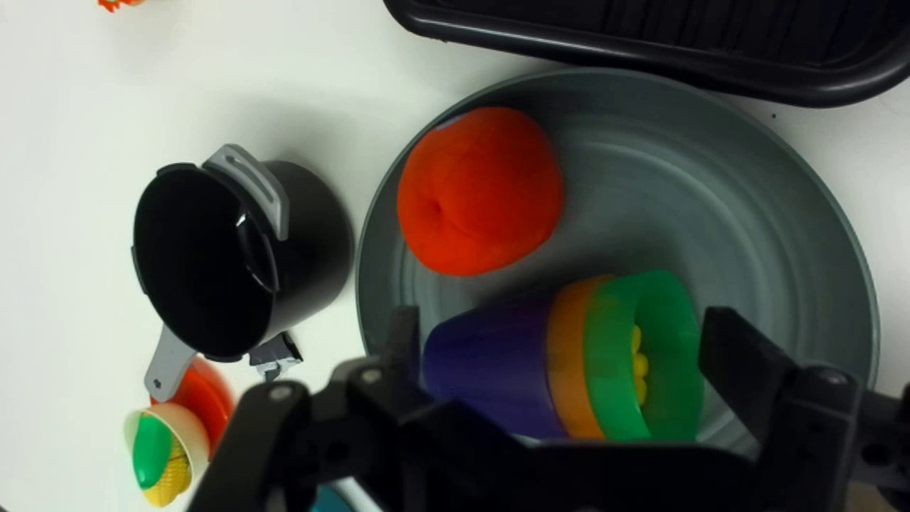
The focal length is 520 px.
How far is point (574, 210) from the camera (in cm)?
27.6
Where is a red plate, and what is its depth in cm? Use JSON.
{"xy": [207, 392], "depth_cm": 44.6}
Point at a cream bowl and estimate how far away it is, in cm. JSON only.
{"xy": [188, 427], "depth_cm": 43.3}
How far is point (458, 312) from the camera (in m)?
0.321
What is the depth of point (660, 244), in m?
0.261
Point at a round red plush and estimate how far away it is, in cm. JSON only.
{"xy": [480, 192], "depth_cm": 21.5}
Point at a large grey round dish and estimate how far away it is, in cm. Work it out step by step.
Pixel: (711, 185)
Endpoints: (371, 202), (857, 236)
Apparent span = sqrt((857 - 371)^2 + (236 - 202)^2) = 487 px
True span: about 22.0 cm
Depth = focal length * true span / apparent span = 520 * 22.0 / 487 = 23.5 cm
